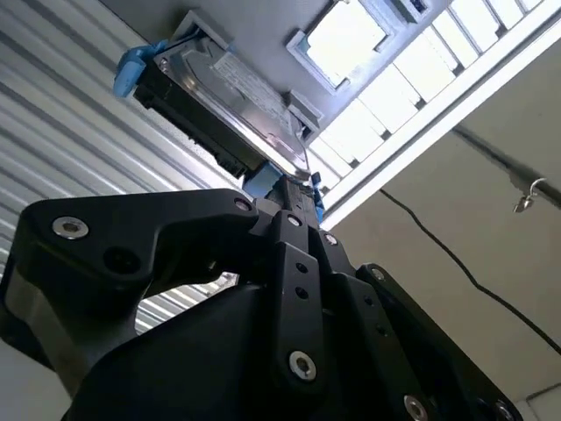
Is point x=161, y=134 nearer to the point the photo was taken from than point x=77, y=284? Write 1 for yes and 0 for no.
0
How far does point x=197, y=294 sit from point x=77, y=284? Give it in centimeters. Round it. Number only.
39
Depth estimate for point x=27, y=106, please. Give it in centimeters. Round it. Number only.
31
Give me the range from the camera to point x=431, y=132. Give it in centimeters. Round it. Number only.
32
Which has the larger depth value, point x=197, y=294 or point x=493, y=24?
point x=197, y=294
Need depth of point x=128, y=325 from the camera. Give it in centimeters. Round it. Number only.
7
